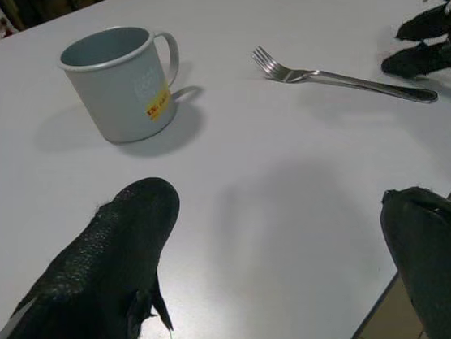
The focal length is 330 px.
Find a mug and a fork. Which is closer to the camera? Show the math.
Mug: pixel (122, 83), depth ≈ 25.4 cm
Fork: pixel (345, 78), depth ≈ 32.9 cm
Compare the depths: 25.4 < 32.9
Closer to the camera: mug
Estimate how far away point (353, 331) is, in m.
0.17
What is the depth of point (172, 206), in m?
0.10
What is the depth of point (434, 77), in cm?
32.0
